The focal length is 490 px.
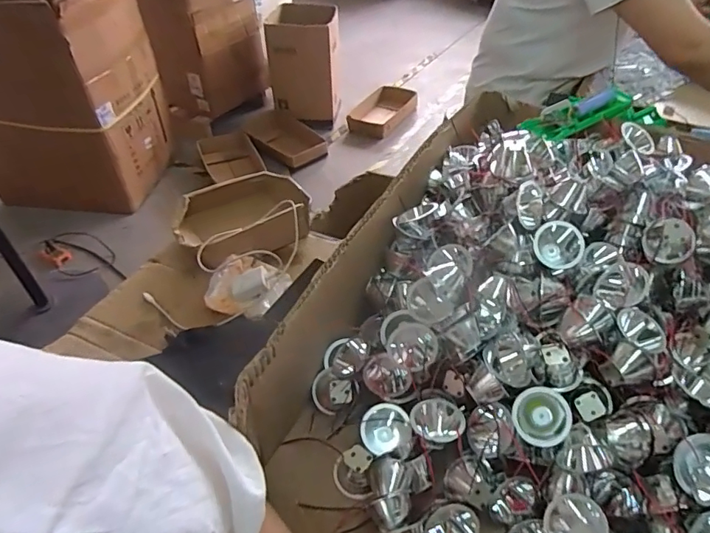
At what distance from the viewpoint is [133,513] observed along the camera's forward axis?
0.648ft

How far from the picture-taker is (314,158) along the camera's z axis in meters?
1.970

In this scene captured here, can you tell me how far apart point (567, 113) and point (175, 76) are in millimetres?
1579

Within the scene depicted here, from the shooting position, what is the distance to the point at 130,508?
198mm

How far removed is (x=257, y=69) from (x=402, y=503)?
6.315 ft

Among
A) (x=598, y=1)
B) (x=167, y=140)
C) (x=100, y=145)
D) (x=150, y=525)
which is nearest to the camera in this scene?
(x=150, y=525)

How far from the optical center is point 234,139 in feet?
6.308

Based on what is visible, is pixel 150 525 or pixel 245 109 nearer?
pixel 150 525

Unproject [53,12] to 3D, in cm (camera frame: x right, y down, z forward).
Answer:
(-68.5, -57.8, 115.5)

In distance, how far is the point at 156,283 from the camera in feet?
2.744

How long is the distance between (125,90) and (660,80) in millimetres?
1396

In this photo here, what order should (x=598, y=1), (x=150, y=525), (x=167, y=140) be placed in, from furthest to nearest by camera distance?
(x=167, y=140) → (x=598, y=1) → (x=150, y=525)

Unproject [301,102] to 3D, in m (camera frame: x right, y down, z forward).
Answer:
(-0.223, -0.689, 2.083)

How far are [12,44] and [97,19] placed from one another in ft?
0.721

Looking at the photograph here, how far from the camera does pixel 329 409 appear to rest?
451mm

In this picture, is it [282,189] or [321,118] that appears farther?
[321,118]

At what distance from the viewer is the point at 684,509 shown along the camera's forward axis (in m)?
0.338

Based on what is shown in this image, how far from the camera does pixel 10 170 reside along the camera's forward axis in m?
1.449

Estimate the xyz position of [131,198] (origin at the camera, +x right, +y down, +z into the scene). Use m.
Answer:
(-0.707, -0.217, 1.598)

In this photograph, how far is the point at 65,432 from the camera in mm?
189

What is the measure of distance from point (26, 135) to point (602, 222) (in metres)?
1.490

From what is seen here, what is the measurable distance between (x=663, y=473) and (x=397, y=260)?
0.284 meters

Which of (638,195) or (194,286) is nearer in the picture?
(638,195)
